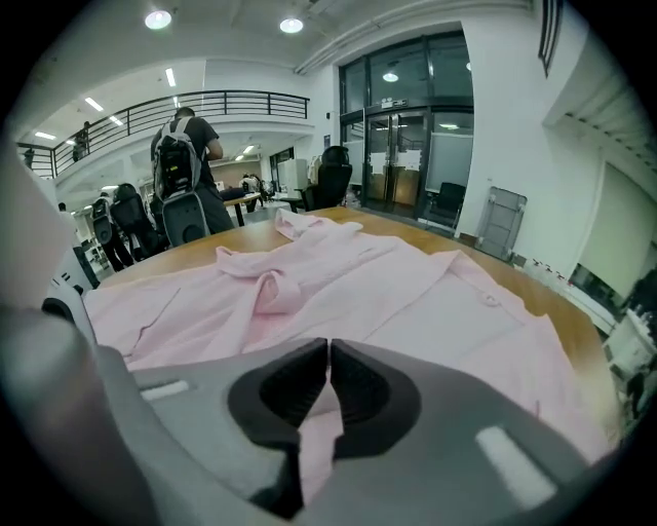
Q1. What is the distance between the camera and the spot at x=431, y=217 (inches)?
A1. 108.7 in

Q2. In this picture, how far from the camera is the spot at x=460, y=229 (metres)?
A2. 2.421 m

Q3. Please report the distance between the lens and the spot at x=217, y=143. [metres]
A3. 0.834 m

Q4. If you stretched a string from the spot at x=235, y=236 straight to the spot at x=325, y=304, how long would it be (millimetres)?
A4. 400 mm

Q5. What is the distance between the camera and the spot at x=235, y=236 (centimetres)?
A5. 42.4 cm

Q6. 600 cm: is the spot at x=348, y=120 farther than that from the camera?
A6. nope

